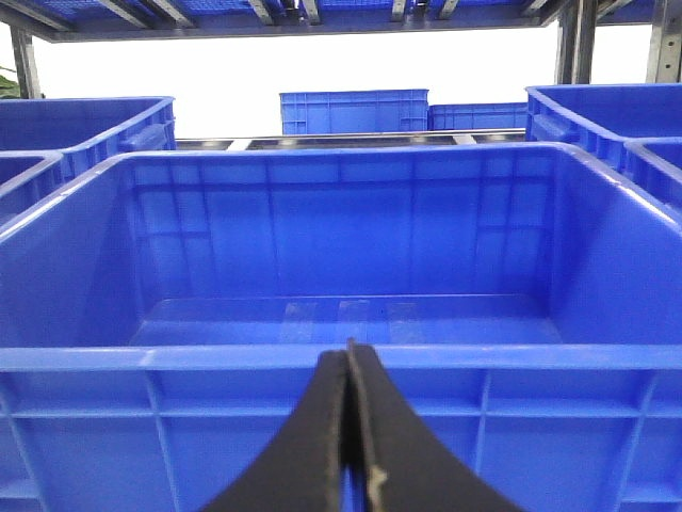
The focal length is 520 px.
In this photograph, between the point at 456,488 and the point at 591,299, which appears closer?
the point at 456,488

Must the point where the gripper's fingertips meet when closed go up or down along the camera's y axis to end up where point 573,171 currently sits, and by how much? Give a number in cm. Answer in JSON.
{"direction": "up", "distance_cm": 9.4}

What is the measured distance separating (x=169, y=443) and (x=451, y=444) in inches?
4.85

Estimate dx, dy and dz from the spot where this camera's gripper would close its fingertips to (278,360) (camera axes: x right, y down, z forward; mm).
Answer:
(-27, 15, 95)

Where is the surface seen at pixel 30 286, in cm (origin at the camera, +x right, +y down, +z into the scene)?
(-20.4, 2.8, 35.1)

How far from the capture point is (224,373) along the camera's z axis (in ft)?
0.71

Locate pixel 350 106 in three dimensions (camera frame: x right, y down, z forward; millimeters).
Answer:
(36, -398, 1517)

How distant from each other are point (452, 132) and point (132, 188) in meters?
0.85

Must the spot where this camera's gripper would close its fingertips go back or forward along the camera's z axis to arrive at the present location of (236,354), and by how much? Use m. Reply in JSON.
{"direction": "forward", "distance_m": 0.098}

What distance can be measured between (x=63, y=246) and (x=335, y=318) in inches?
9.80

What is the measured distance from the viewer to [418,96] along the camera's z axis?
59.52 inches

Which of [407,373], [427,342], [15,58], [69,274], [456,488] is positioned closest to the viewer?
[456,488]

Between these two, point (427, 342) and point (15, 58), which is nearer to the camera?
point (427, 342)

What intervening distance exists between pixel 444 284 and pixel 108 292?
32.1 centimetres

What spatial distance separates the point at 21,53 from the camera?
1.99 metres

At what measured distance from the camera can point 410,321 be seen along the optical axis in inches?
20.11

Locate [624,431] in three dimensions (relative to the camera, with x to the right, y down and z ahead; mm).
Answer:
(121, 79, 223)

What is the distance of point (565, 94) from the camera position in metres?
0.78

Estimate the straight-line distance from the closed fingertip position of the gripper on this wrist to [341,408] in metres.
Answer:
0.03

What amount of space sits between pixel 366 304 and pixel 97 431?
0.34 meters

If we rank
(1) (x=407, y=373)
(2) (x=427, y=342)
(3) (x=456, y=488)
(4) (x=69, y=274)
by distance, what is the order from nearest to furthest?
(3) (x=456, y=488) < (1) (x=407, y=373) < (4) (x=69, y=274) < (2) (x=427, y=342)

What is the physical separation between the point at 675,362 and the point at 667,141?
0.36m

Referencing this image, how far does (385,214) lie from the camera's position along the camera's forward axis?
51.4 cm

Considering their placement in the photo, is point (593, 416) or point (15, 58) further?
point (15, 58)

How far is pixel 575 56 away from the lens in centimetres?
181.3

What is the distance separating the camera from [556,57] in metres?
1.87

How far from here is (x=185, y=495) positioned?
247 mm
